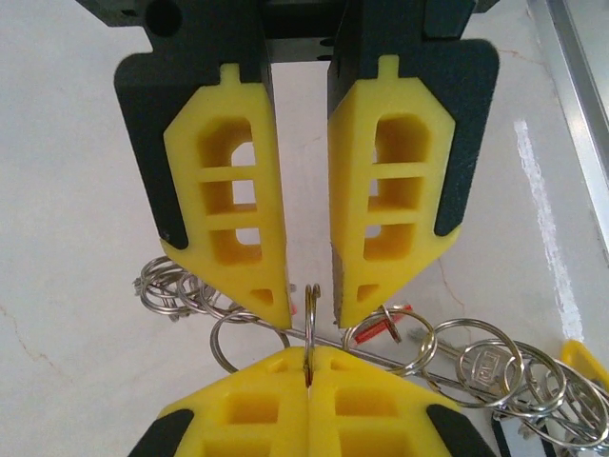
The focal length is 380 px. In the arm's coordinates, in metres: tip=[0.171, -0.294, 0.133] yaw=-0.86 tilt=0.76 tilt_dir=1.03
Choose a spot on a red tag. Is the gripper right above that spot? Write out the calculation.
Red tag: pixel (378, 328)
Going straight down, the gripper lands at: (373, 347)
Gap right in the image ≈ 0.004 m
Gap up in the image ≈ 0.010 m
Image right, in the arm's axes = (cos(yaw), sin(yaw)) = (cos(-0.86), sin(-0.86)) = (0.652, -0.758)
Image up, in the arm's axes = (-sin(yaw), cos(yaw)) = (0.758, 0.652)
Move = gap right × image right + gap up × image up = 0.004 × (0.652, -0.758) + 0.010 × (0.758, 0.652) = (0.010, 0.003) m
Goal = tip + move = (0.171, -0.294) + (0.010, 0.003) = (0.181, -0.291) m
Length of the move = √(0.010² + 0.003²) = 0.010 m
Lined up (within 0.02 m)? 0.010 < 0.02, so yes
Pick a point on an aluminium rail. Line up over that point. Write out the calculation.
Aluminium rail: pixel (571, 86)
Going straight down, the gripper lands at: (373, 347)
Gap right in the image ≈ 0.116 m
Gap up in the image ≈ 0.138 m
Image right, in the arm's axes = (cos(yaw), sin(yaw)) = (cos(-0.86), sin(-0.86)) = (0.652, -0.758)
Image up, in the arm's axes = (-sin(yaw), cos(yaw)) = (0.758, 0.652)
Move = gap right × image right + gap up × image up = 0.116 × (0.652, -0.758) + 0.138 × (0.758, 0.652) = (0.180, 0.002) m
Goal = tip + move = (0.171, -0.294) + (0.180, 0.002) = (0.351, -0.292) m
Length of the move = √(0.180² + 0.002²) = 0.180 m
Lined up already (within 0.02 m)? 0.180 ≥ 0.02, so no
